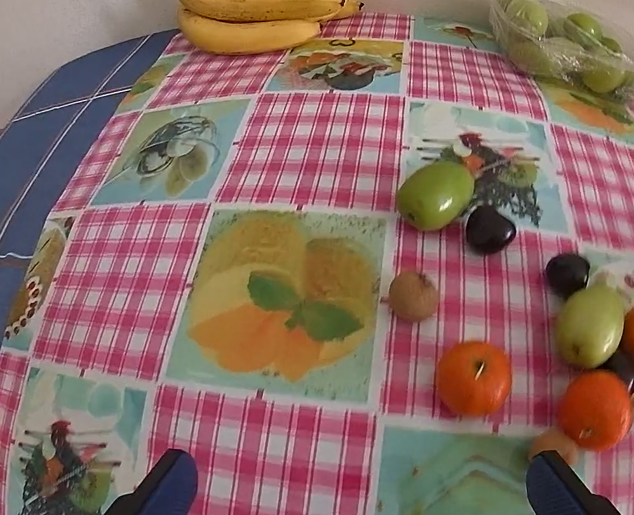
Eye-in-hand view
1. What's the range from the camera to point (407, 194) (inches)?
8.5 inches.
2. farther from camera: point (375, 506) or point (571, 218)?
Point (571, 218).
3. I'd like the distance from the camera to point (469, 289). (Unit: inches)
8.3 inches.
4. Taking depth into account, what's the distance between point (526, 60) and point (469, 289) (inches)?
10.5 inches.
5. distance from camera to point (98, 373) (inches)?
8.2 inches.
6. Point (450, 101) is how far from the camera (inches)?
11.8 inches.
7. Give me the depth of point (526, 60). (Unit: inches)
12.2 inches.
